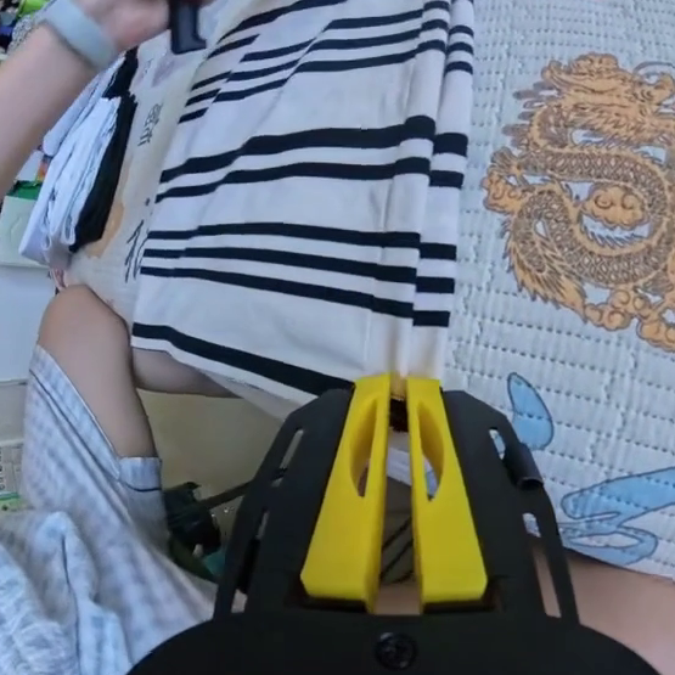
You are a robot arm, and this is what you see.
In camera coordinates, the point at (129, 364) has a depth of 53.3 cm.
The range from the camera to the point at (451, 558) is 5.5 cm.
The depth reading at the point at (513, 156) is 18.3 cm.
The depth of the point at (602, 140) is 15.1 cm.
